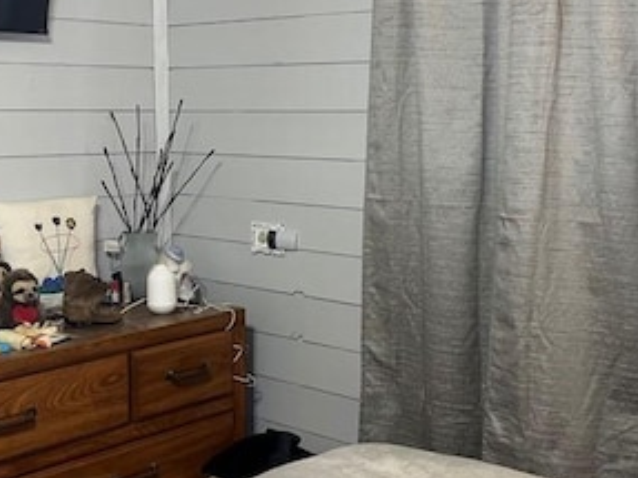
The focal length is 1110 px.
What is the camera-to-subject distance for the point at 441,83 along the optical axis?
2.80 m

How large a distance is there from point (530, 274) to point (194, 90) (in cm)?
136

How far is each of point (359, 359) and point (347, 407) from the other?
6.0 inches

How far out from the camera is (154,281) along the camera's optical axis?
3.11m

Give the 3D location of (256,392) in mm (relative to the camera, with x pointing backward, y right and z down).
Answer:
(-3461, -195, 476)

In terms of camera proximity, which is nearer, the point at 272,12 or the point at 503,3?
the point at 503,3

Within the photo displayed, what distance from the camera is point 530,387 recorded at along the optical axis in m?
2.67

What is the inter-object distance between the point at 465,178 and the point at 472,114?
16cm

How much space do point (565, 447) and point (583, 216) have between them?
535 millimetres

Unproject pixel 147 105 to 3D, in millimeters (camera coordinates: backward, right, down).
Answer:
(-3543, -552, -431)

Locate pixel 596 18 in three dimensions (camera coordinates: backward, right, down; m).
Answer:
(-2.53, 0.61, -0.49)

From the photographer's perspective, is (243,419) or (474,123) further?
(243,419)

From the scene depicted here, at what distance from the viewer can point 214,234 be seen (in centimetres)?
351

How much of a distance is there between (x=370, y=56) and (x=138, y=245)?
87 centimetres

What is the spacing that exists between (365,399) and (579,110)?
0.96 metres

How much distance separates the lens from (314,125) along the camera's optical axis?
3.21 metres

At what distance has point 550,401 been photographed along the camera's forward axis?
2.64m

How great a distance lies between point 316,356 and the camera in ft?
10.8

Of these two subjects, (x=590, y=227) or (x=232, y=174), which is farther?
(x=232, y=174)

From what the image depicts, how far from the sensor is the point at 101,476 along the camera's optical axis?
2813 millimetres

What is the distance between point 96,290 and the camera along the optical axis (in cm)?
290
